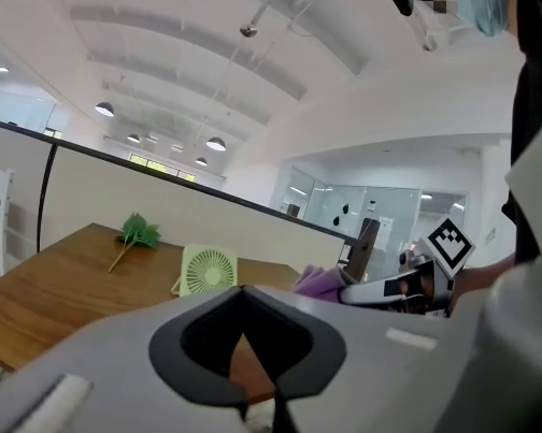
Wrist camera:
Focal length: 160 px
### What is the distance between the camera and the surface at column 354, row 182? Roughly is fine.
The depth is 388cm.

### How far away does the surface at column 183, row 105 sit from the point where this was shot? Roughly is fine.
Maybe 370cm.

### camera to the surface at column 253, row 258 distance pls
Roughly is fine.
Its depth is about 82cm.

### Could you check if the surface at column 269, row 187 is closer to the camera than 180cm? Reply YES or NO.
NO

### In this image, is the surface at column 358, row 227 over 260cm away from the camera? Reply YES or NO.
YES

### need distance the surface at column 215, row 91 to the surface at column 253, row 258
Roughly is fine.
Around 424cm.

